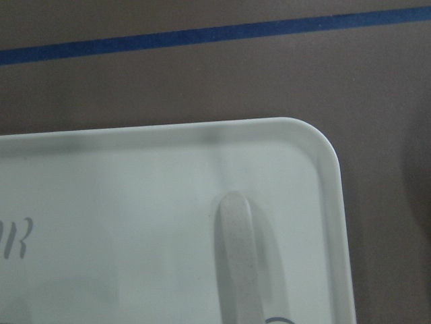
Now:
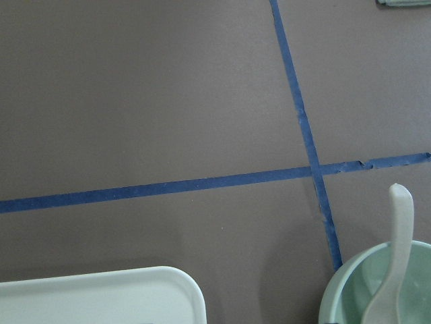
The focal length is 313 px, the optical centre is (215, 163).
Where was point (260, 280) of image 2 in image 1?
[405, 146]
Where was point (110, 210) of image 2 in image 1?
[209, 54]
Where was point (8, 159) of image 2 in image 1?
out of view
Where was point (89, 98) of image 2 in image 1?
out of view
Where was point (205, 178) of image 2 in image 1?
[330, 15]
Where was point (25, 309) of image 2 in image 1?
[118, 165]
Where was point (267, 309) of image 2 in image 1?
[412, 181]
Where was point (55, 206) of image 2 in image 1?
[143, 49]
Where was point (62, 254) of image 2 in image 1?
[156, 105]
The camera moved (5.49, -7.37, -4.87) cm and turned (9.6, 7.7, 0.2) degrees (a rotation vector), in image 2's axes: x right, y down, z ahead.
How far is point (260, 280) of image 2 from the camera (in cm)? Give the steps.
Same point in image 1: (405, 146)
Lens distortion: small
With the camera's turn undone = (405, 146) rotated by (-9.6, -7.7, -0.2) degrees = (352, 198)
Disparity in x = 352 - 260 = 92 px
Pixels from centre = 352 - 215 = 137 px
Depth = (focal length * move right - pixels from centre * move ahead) / disparity = (313 * 5.49 - 137 * (-4.87)) / 92 = (1718.37 - (-667.19)) / 92 = 2385.56 / 92 = 25.9 cm
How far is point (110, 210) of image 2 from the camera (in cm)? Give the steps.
Same point in image 1: (209, 54)
Lens distortion: small
With the camera's turn undone = (209, 54) rotated by (-9.6, -7.7, -0.2) degrees = (167, 109)
Disparity in y = 109 - 210 = -101 px
Pixels from centre = 109 - 163 = -54 px
Depth = (focal length * move down - pixels from centre * move ahead) / disparity = (313 * (-7.37) - (-54) * (-4.87)) / (-101) = (-2306.81 - 262.98) / (-101) = -2569.79 / (-101) = 25.4 cm
